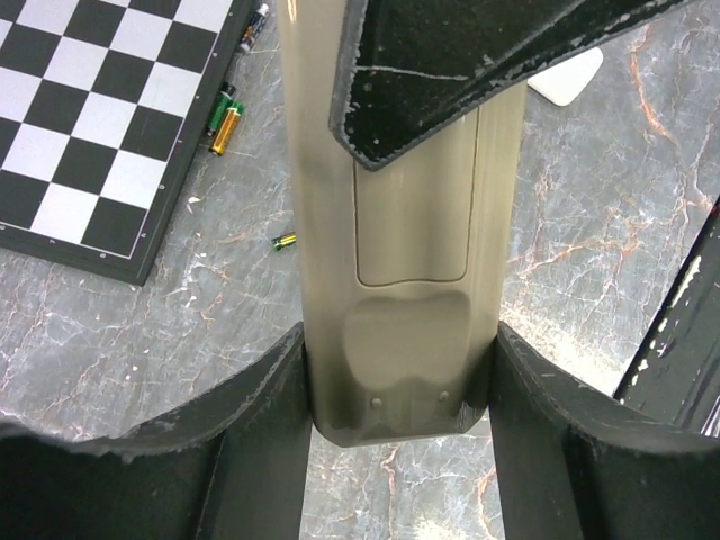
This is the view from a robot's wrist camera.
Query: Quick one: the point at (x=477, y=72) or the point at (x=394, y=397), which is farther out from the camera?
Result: the point at (x=394, y=397)
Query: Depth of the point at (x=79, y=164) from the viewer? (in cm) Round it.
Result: 36cm
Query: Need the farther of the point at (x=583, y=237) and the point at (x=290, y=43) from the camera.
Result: the point at (x=583, y=237)
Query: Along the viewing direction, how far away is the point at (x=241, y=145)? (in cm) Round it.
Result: 37cm
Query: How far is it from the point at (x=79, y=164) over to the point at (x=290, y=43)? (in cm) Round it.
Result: 32cm
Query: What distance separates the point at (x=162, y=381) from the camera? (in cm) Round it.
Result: 34cm
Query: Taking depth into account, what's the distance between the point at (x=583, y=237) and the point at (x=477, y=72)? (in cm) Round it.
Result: 31cm
